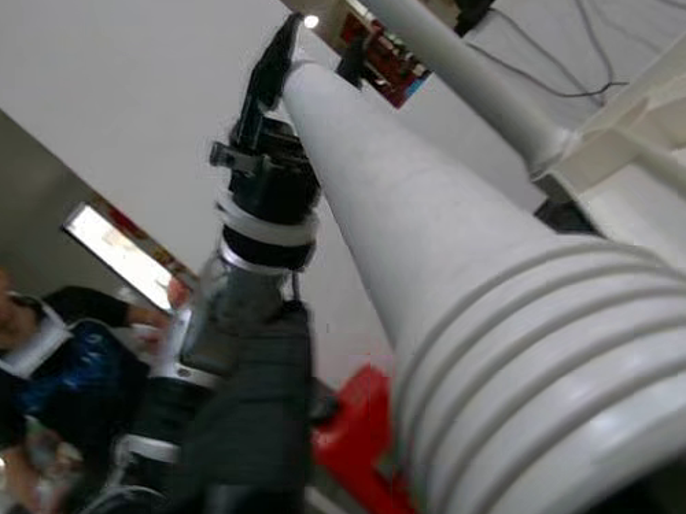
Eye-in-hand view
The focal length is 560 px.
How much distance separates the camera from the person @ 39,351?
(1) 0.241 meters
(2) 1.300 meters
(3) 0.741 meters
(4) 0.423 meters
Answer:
2
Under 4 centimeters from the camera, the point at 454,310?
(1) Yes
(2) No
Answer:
2
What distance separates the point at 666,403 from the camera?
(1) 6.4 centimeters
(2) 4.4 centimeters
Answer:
1
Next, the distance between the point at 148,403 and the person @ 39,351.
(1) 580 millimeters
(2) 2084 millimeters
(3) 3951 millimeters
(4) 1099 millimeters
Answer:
4
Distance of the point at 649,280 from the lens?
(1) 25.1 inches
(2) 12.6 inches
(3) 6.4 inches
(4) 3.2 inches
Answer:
4
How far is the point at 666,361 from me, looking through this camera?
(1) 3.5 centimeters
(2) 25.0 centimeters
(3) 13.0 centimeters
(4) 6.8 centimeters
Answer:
4
